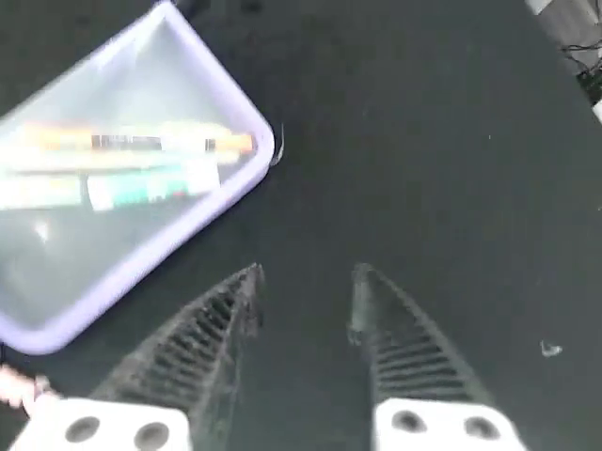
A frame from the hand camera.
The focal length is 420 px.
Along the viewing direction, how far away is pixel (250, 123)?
299 mm
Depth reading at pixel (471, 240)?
359 mm
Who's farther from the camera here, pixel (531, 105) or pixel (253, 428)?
pixel (531, 105)
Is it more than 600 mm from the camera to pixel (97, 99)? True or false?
false
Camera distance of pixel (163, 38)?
302 mm
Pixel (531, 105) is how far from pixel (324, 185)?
210 mm
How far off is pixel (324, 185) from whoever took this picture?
321 mm
